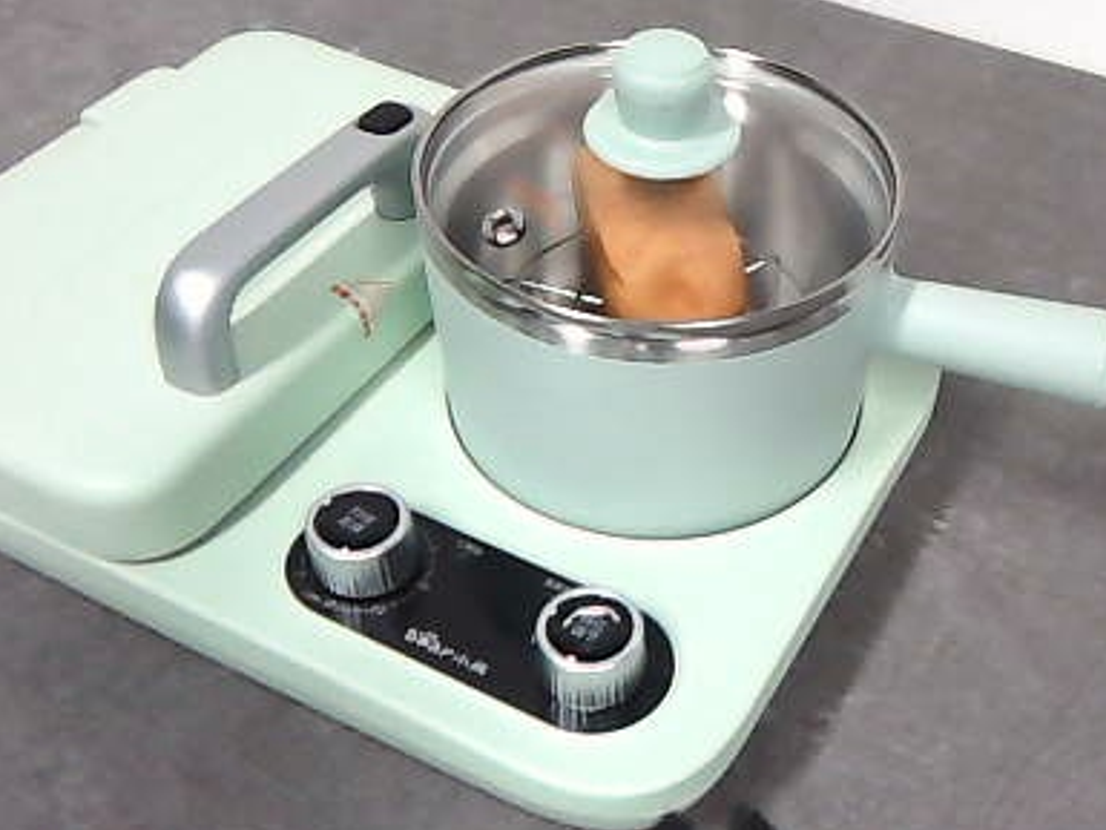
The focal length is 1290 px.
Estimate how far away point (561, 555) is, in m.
0.428
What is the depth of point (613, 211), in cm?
41.9
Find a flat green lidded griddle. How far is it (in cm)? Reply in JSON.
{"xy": [24, 323], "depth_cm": 43.8}
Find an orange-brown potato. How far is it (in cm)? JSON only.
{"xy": [659, 262], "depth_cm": 41.5}
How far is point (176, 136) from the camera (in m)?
0.514
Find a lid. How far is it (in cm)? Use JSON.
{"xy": [659, 147], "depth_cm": 39.6}
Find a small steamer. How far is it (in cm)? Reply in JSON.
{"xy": [656, 409], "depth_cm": 38.8}
